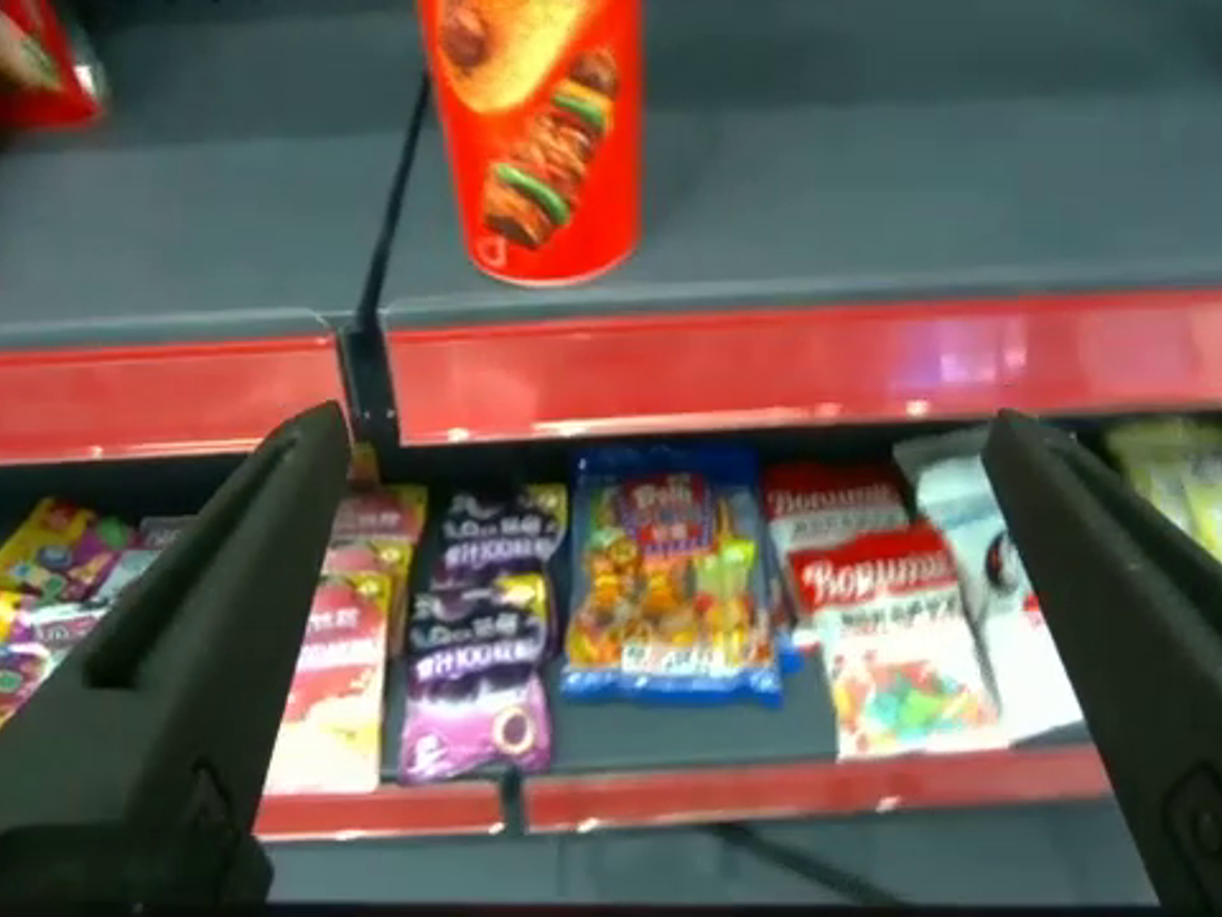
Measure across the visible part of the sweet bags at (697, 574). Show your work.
True size ≈ 15.0 cm
Edges: (574, 574), (767, 574)
Apparent size = 767 - 574 = 193 px
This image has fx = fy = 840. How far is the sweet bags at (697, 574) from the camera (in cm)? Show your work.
Distance = focal length * true size / apparent size = 840 * 15.0 / 193 = 65.3 cm
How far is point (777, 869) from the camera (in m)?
0.911
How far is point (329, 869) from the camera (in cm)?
90.7
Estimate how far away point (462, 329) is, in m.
0.279
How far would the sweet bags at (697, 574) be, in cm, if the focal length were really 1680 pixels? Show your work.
Distance = focal length * true size / apparent size = 1680 * 15.0 / 193 = 130.6 cm
